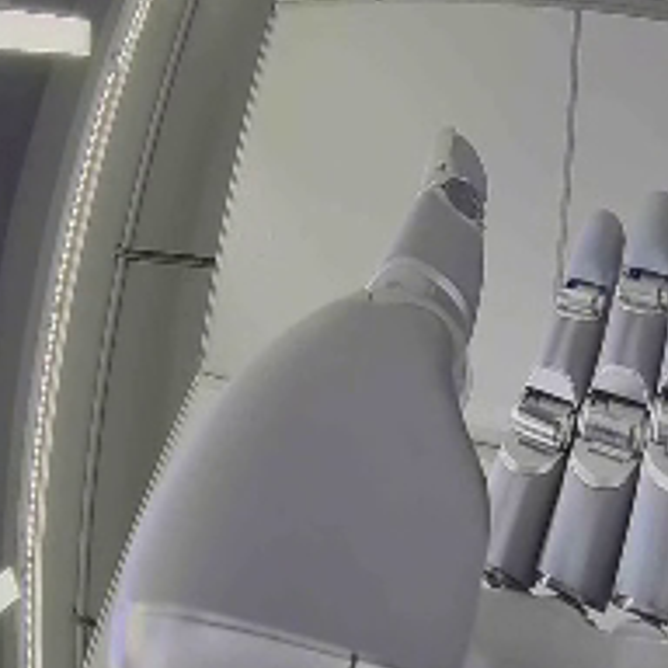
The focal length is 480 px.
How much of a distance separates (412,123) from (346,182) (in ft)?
0.57

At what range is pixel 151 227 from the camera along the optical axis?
5.560ft

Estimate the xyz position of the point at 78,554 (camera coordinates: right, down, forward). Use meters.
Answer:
(-0.992, 0.657, 1.628)

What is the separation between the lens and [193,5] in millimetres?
1647

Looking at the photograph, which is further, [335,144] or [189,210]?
[189,210]

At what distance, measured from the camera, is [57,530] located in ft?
5.03

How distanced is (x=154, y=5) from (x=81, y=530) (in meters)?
1.54

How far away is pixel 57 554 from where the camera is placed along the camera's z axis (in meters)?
1.53

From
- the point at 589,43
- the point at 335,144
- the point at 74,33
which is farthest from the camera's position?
the point at 74,33

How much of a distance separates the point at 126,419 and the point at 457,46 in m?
1.49

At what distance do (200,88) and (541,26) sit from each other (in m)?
1.23

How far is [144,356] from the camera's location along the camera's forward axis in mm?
1679

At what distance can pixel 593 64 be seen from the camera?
76.1cm

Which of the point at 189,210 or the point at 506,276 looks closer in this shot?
the point at 506,276

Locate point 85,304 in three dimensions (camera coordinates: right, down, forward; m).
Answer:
(-0.871, -0.074, 1.557)

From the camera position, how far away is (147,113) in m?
1.63

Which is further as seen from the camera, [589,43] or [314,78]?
[314,78]

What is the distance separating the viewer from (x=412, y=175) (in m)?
0.93

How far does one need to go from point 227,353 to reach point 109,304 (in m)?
0.77

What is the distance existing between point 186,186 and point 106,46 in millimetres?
507

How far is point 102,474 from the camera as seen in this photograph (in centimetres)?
173.8

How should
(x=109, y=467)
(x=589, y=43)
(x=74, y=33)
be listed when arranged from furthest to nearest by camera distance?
(x=109, y=467) → (x=74, y=33) → (x=589, y=43)

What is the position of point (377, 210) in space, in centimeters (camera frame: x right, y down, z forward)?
(8.7, -20.4, 96.1)
